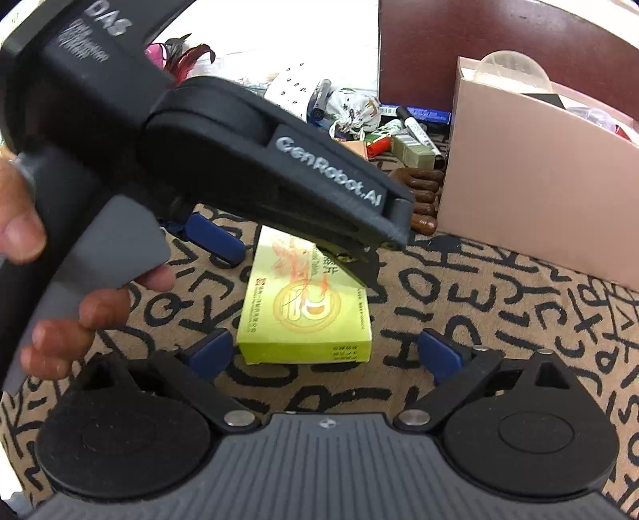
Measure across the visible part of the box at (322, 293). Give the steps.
Real size: about 6.5 cm
Edge pixels: (246, 295), (366, 293)
Size in the image = sqrt((366 - 246)^2 + (295 - 293)^2) = 120 px
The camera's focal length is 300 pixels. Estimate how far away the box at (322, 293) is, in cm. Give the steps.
Distance from the camera = focal length * real size / size in the image = 300 * 6.5 / 120 = 16.2 cm
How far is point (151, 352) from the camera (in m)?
0.15
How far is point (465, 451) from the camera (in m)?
0.04
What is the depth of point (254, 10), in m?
0.39
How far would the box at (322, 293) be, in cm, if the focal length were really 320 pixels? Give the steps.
Distance from the camera = focal length * real size / size in the image = 320 * 6.5 / 120 = 17.3 cm
